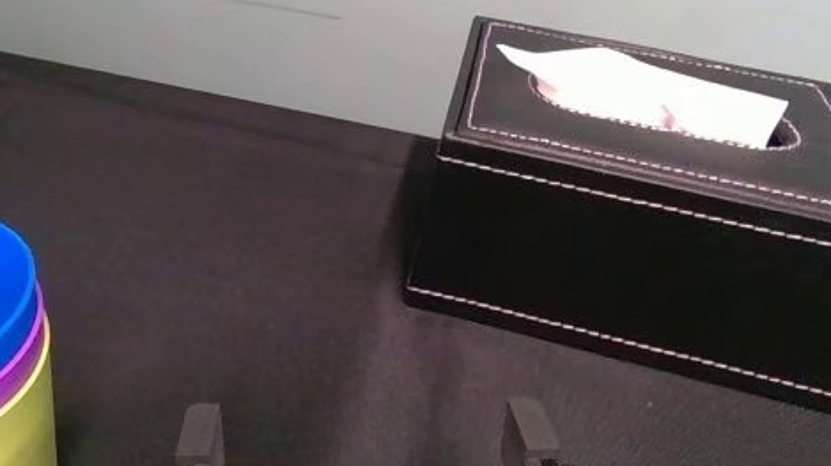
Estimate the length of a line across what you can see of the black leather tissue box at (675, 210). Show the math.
True size: about 14.6 cm
Edges: (639, 360), (712, 62)
Apparent size = sqrt((712 - 639)^2 + (360 - 62)^2) = 307 px
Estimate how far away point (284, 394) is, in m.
0.285
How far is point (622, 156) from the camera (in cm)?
26.9
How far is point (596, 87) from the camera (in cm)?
30.5
